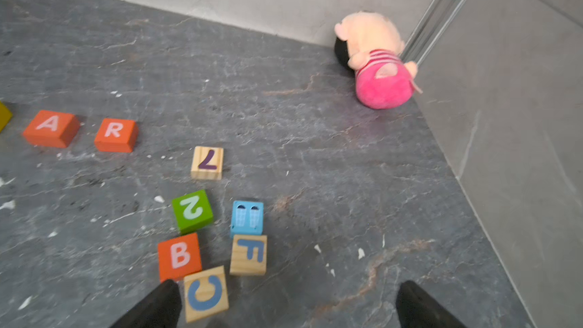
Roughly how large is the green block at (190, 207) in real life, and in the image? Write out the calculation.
Real span ≈ 3.1 cm
Edge pixels: (187, 195), (198, 229)
Apparent span = √((198 − 187)² + (229 − 195)²) = 36 px
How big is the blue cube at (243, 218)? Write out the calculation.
Real span ≈ 2.8 cm
Edge pixels: (231, 218), (262, 220)
Apparent span = √((262 − 231)² + (220 − 218)²) = 31 px
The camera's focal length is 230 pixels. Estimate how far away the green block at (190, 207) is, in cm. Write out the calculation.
Distance = focal length × real span ÷ apparent span = 230 × 3.1 ÷ 36 = 19.8 cm
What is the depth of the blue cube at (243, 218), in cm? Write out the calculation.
Distance = focal length × real span ÷ apparent span = 230 × 2.8 ÷ 31 = 20.8 cm
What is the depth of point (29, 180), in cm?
20.3
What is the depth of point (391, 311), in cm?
21.3
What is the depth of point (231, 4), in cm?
43.2
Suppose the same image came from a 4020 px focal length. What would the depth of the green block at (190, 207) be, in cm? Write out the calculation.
Distance = focal length × real span ÷ apparent span = 4020 × 3.1 ÷ 36 = 346.2 cm
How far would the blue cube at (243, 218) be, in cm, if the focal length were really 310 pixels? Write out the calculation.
Distance = focal length × real span ÷ apparent span = 310 × 2.8 ÷ 31 = 28.0 cm
